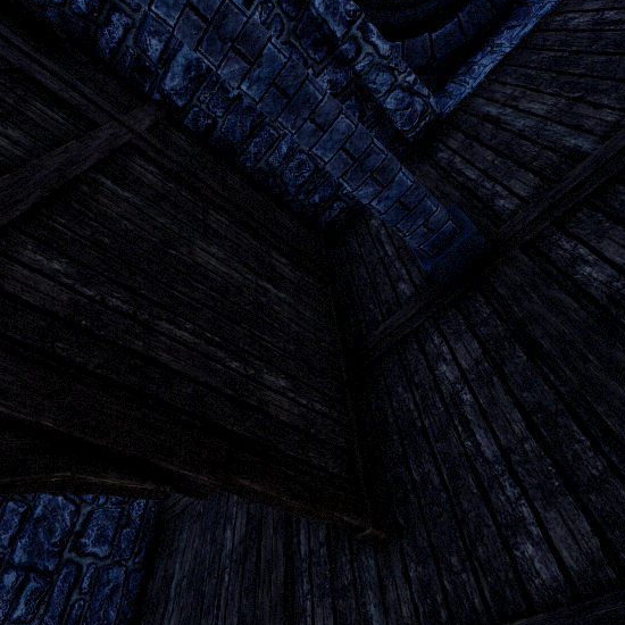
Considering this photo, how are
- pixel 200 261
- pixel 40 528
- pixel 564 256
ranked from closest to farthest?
pixel 564 256, pixel 200 261, pixel 40 528

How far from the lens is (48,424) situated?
1468mm

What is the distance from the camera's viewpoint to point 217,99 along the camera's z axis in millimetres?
4648

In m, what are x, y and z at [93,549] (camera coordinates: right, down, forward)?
(-2.88, 3.09, 4.93)

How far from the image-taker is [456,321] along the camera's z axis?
3089 mm

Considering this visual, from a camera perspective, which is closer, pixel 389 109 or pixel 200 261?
pixel 200 261

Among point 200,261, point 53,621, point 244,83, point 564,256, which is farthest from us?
point 53,621

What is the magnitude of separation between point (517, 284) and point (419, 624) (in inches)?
89.8

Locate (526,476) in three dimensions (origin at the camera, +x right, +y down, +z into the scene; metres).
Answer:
(1.22, 0.92, 2.14)

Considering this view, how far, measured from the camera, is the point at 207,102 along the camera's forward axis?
466cm

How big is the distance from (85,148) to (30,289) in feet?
5.35

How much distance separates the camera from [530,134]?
137 inches

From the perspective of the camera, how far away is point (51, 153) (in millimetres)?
2545

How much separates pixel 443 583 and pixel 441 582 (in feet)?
0.09

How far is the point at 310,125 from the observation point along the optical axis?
2.42m

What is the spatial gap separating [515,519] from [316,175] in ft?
15.4

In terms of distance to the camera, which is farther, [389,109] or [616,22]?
[389,109]

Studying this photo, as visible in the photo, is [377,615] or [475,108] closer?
[377,615]

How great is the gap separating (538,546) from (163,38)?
19.2 feet

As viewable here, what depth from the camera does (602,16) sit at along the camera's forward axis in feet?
11.5

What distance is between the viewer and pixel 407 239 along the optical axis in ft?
9.98

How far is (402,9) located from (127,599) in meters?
8.83

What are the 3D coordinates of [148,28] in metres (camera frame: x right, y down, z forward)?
(-1.97, -3.41, 4.14)
